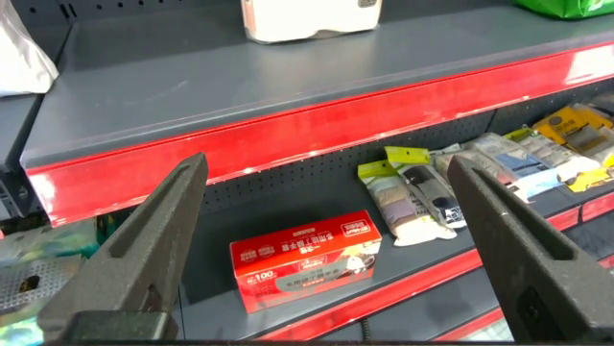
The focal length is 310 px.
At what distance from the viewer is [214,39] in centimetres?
35.7

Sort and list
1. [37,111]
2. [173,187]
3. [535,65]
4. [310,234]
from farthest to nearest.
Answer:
1. [310,234]
2. [535,65]
3. [37,111]
4. [173,187]

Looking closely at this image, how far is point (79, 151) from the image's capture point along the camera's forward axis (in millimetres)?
212

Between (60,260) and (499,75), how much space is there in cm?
57.2

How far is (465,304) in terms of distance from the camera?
3.111 feet

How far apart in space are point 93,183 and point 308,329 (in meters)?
0.474

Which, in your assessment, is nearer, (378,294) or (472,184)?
(472,184)

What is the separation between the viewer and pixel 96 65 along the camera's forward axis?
31.3cm

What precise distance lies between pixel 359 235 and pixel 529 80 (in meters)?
0.317

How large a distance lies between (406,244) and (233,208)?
0.399 meters

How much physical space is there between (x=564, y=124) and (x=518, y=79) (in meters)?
0.764

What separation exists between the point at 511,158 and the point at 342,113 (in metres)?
0.696

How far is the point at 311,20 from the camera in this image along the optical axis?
0.332m

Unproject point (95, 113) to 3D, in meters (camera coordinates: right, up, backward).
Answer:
(-0.164, 0.050, -0.244)

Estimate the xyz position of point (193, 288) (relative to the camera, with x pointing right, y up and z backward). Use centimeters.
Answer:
(-21.8, -21.8, -61.2)

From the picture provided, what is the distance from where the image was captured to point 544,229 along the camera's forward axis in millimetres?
85

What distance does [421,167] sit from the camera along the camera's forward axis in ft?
2.388

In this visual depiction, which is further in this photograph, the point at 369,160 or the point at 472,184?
the point at 369,160

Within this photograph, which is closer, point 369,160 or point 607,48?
point 607,48

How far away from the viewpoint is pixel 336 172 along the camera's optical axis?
0.810m

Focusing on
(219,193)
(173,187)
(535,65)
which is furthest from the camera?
(219,193)

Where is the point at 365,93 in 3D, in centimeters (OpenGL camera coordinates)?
(5.1, 7.1, -26.5)

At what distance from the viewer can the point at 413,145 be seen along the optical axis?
819 mm
